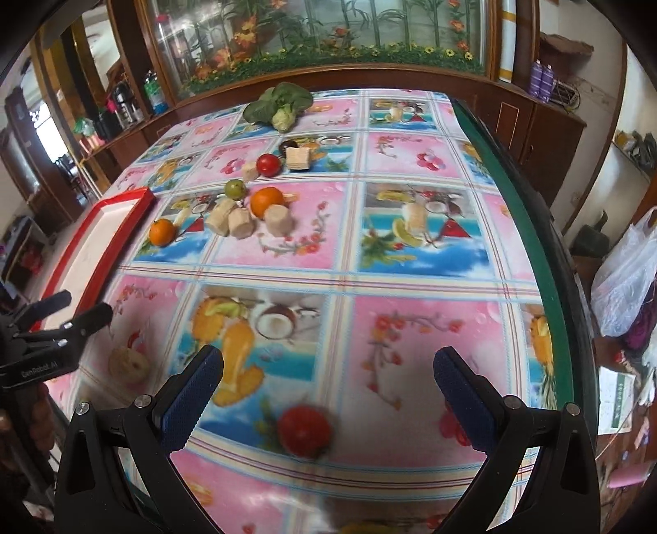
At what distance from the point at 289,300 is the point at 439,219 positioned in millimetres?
165

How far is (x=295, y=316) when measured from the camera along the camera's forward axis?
0.193 m

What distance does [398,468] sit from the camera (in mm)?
118

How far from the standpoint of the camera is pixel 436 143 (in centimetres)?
32.5

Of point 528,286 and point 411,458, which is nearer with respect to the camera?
point 411,458

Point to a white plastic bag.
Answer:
(628, 283)

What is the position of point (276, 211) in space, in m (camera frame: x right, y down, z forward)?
(-0.046, -0.058, 0.226)

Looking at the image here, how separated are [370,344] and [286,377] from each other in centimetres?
6.4

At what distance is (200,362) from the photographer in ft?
0.288

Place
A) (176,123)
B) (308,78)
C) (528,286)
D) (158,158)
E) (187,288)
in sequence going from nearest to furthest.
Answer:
1. (528,286)
2. (187,288)
3. (158,158)
4. (308,78)
5. (176,123)

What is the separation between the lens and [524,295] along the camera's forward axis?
0.171 meters

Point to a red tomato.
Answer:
[305, 429]

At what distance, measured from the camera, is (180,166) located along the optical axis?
0.398 meters

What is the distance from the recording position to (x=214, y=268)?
0.761 feet

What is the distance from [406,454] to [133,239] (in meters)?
0.407

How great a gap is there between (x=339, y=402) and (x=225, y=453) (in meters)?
0.090

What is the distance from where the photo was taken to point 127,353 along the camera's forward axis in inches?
6.24

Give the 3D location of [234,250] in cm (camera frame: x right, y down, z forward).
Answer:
(-9.3, -2.4, 24.2)

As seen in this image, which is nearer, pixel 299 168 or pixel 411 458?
pixel 411 458
